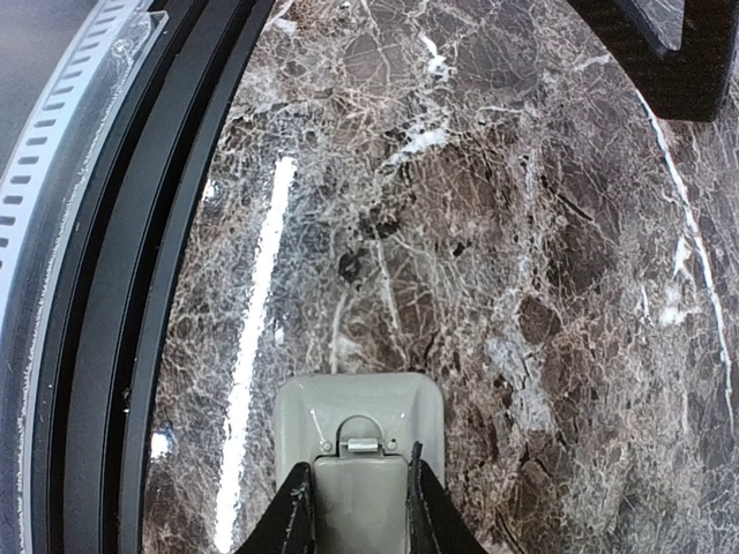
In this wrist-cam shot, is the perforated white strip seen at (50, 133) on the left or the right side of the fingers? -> left
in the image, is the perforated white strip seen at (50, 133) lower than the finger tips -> no
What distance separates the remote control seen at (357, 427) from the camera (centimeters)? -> 9.8
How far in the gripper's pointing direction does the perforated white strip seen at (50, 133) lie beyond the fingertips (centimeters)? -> 10.2
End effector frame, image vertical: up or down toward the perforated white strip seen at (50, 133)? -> up
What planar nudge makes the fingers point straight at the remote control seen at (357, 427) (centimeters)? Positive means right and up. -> [-0.1, 1.0]
